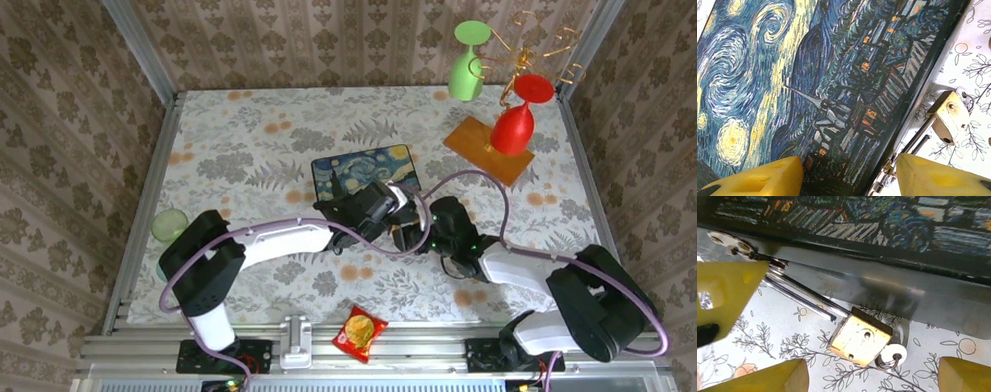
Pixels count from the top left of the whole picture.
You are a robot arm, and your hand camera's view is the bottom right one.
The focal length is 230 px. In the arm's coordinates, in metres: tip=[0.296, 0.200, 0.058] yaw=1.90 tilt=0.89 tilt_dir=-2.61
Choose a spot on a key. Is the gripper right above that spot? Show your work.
Key: pixel (892, 355)
Spot straight below the gripper: (892, 373)
Error right in the picture ≈ 0.001 m
Error up in the picture ≈ 0.009 m
Picture right, in the arm's axes = (cos(yaw), sin(yaw)) = (cos(1.90), sin(1.90)) = (-0.323, 0.946)
Picture up, in the arm's axes = (-sin(yaw), cos(yaw)) = (-0.946, -0.323)
Move = error right × picture right + error up × picture up = 0.001 × (-0.323, 0.946) + 0.009 × (-0.946, -0.323) = (-0.009, -0.002) m
Target = tip + move = (0.296, 0.200) + (-0.009, -0.002) = (0.287, 0.198) m
Distance to move = √((-0.009)² + (-0.002)²) = 0.009 m
Lined up (within 0.02 m)? 0.009 < 0.02, so yes
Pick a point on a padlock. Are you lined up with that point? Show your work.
Padlock: pixel (859, 337)
Spot straight below the gripper: (892, 373)
Error right in the picture ≈ -0.012 m
Error up in the picture ≈ 0.017 m
Picture right, in the arm's axes = (cos(yaw), sin(yaw)) = (cos(1.90), sin(1.90)) = (-0.323, 0.946)
Picture up, in the arm's axes = (-sin(yaw), cos(yaw)) = (-0.946, -0.323)
Move = error right × picture right + error up × picture up = -0.012 × (-0.323, 0.946) + 0.017 × (-0.946, -0.323) = (-0.012, -0.017) m
Target = tip + move = (0.296, 0.200) + (-0.012, -0.017) = (0.284, 0.183) m
Distance to move = √((-0.012)² + (-0.017)²) = 0.021 m
Lined up (within 0.02 m)? 0.021 ≥ 0.02, so no
